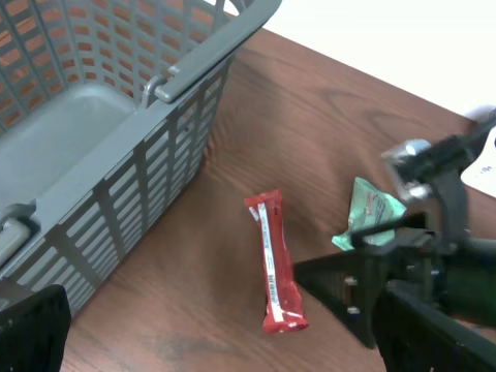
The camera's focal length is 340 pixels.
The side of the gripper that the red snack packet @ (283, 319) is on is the right.
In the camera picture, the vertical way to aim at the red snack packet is down.
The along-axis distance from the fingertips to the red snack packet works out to 0.202 m.
